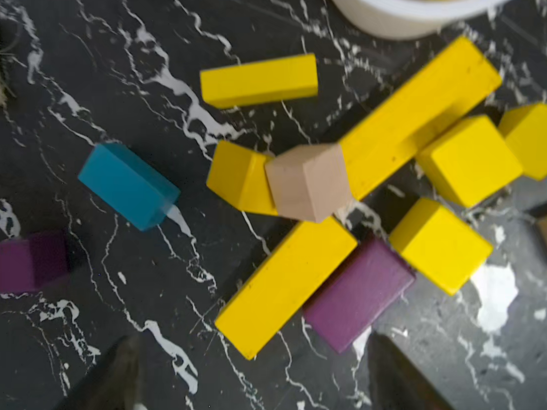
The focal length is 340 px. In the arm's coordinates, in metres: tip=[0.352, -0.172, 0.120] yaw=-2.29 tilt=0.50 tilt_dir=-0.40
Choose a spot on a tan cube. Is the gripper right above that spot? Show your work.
Tan cube: pixel (307, 183)
Where the gripper would land: (284, 262)
Offset right in the image ≈ 0.013 m
Offset up in the image ≈ 0.043 m
Image right, in the arm's axes = (cos(yaw), sin(yaw)) = (cos(-2.29), sin(-2.29)) = (-0.659, -0.752)
Image up, in the arm's axes = (-sin(yaw), cos(yaw)) = (0.752, -0.659)
Move = offset right × image right + offset up × image up = 0.013 × (-0.659, -0.752) + 0.043 × (0.752, -0.659) = (0.024, -0.038) m
New position = tip + move = (0.352, -0.172) + (0.024, -0.038) = (0.376, -0.210) m
Distance to move = √(0.024² + (-0.038)²) = 0.045 m
Lined up (within 0.02 m)? 0.045 ≥ 0.02, so no
